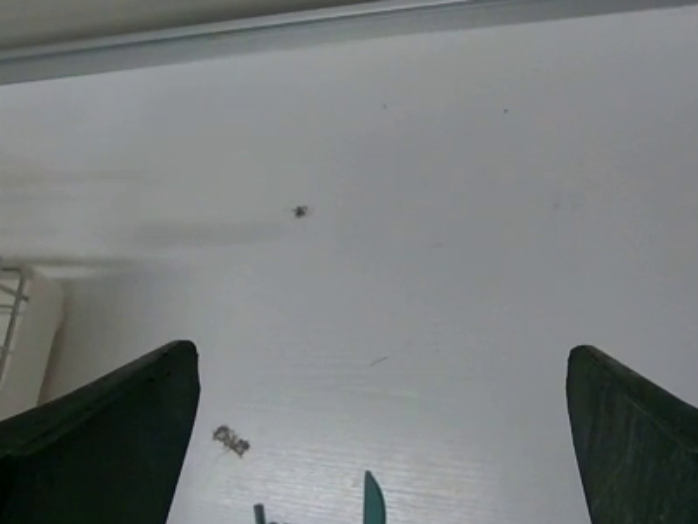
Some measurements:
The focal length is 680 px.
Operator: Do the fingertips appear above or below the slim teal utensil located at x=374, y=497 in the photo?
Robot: Above
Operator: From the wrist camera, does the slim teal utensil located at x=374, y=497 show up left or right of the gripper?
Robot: Left
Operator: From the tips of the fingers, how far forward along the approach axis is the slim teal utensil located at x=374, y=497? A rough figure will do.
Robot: 8 centimetres
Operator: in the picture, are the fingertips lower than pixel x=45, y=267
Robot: Yes
